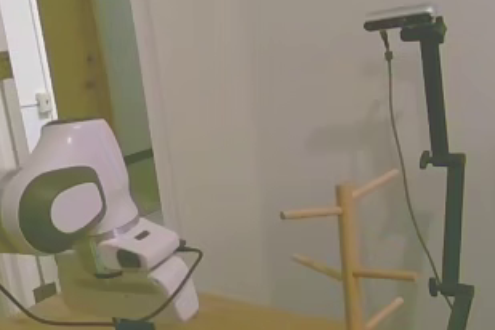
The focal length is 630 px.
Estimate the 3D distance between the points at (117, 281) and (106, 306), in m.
0.049
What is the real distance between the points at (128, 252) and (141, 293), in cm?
6.5
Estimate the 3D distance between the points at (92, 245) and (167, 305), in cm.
11.0
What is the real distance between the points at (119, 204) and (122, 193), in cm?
1.3
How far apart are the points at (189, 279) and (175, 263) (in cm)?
2.6
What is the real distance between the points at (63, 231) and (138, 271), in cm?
11.5
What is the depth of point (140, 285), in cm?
74.2
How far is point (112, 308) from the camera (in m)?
0.784
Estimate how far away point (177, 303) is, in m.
0.711
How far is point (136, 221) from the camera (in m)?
0.741
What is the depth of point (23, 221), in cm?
62.0
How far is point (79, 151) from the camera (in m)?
0.679
